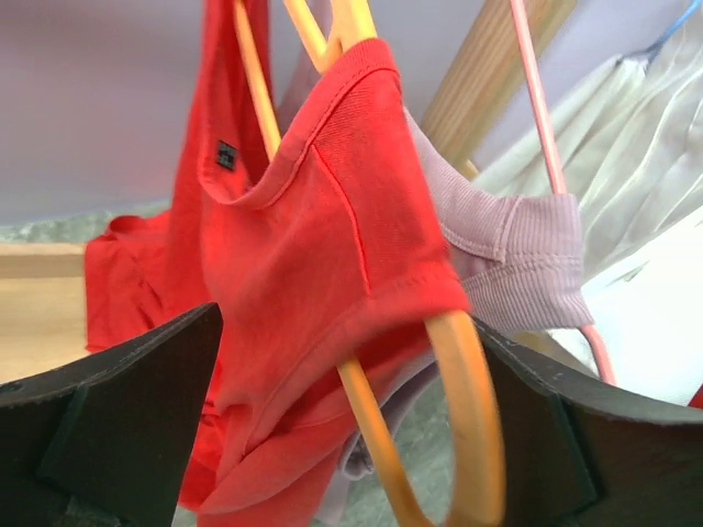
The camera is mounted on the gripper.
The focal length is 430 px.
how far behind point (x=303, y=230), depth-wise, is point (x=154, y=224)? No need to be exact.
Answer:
Around 0.39 metres.
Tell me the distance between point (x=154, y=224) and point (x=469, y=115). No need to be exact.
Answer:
Around 0.42 metres.
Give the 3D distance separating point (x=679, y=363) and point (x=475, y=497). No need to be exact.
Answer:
Around 0.20 metres.
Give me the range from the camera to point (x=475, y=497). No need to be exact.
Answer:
Around 0.09 metres.
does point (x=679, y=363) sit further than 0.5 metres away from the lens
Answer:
Nope.
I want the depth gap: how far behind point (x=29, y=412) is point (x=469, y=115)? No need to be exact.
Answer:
Around 0.21 metres.
